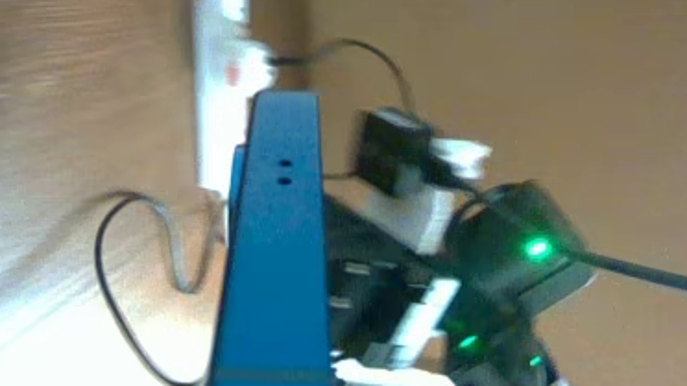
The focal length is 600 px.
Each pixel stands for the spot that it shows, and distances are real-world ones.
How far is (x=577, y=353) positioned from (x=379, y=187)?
2.608 feet

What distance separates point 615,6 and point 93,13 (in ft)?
2.256

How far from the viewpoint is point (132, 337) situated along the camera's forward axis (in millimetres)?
493

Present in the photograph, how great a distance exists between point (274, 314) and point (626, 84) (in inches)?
34.14

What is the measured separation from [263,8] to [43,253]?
450mm

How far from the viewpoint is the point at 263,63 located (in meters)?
0.567

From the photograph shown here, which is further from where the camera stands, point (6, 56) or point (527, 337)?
point (527, 337)

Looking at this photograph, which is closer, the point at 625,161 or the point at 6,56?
the point at 6,56

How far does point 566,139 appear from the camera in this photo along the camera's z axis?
2.916ft

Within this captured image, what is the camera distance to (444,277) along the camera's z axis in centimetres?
33.0

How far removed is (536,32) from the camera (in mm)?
853

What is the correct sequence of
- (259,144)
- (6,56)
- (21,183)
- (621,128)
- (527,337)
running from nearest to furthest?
(259,144)
(6,56)
(21,183)
(527,337)
(621,128)

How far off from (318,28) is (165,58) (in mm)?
470

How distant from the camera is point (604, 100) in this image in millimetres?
860

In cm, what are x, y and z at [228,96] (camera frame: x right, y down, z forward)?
(-11.2, -9.2, 57.0)

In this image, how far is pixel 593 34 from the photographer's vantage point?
83.7 centimetres

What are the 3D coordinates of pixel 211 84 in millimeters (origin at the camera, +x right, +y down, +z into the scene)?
(-127, -104, 566)

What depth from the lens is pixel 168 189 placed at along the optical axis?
53.2 centimetres

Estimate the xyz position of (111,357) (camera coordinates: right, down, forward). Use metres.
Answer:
(-0.187, 0.132, 0.465)

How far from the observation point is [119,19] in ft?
1.392

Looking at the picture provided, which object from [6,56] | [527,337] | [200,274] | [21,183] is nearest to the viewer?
[6,56]

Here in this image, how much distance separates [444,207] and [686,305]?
74.9 centimetres

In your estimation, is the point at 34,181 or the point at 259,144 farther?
the point at 34,181
